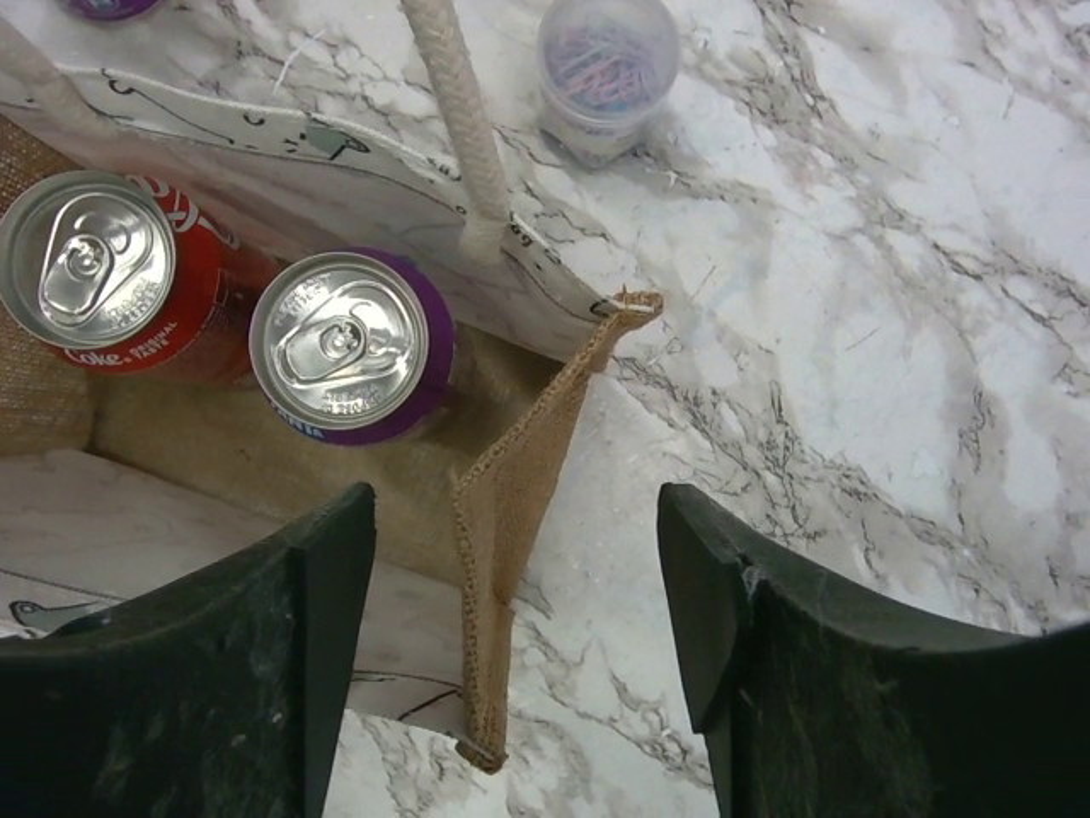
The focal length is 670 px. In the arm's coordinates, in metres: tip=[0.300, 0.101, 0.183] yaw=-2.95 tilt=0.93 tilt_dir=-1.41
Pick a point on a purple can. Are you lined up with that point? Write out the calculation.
Purple can: pixel (349, 350)
Going straight down, the gripper lands at: (516, 483)
Offset right in the image ~ -0.049 m
Offset up in the image ~ 0.040 m
Image right, in the arm's axes = (cos(yaw), sin(yaw)) = (cos(-2.95), sin(-2.95)) = (-0.982, -0.190)
Image up, in the arm's axes = (-sin(yaw), cos(yaw)) = (0.190, -0.982)
Move = offset right * image right + offset up * image up = -0.049 * (-0.982, -0.190) + 0.040 * (0.190, -0.982) = (0.056, -0.030) m
Target = tip + move = (0.300, 0.101) + (0.056, -0.030) = (0.356, 0.071) m
Distance to move = sqrt(0.056**2 + (-0.030)**2) = 0.064 m
Lined up (within 0.02 m)? 0.064 >= 0.02, so no
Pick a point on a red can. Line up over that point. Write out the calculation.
Red can: pixel (103, 273)
Going straight down, the gripper lands at: (516, 483)
Offset right in the image ~ -0.122 m
Offset up in the image ~ 0.063 m
Image right, in the arm's axes = (cos(yaw), sin(yaw)) = (cos(-2.95), sin(-2.95)) = (-0.982, -0.190)
Image up, in the arm's axes = (-sin(yaw), cos(yaw)) = (0.190, -0.982)
Move = offset right * image right + offset up * image up = -0.122 * (-0.982, -0.190) + 0.063 * (0.190, -0.982) = (0.132, -0.039) m
Target = tip + move = (0.300, 0.101) + (0.132, -0.039) = (0.432, 0.062) m
Distance to move = sqrt(0.132**2 + (-0.039)**2) = 0.138 m
Lined up already (within 0.02 m)? 0.138 >= 0.02, so no
